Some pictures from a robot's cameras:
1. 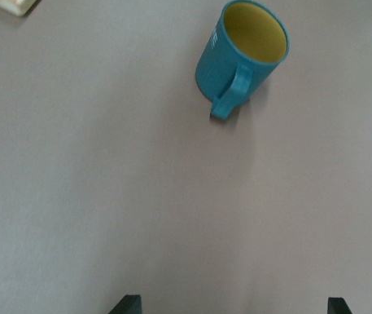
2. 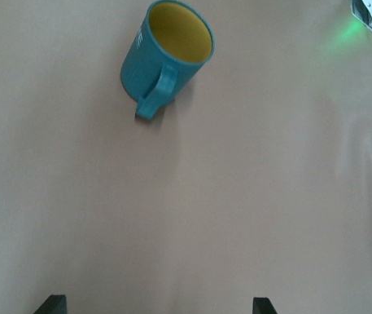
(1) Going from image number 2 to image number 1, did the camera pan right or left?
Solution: left
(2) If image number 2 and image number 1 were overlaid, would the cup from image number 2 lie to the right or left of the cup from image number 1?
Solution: left
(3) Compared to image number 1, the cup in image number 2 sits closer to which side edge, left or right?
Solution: left
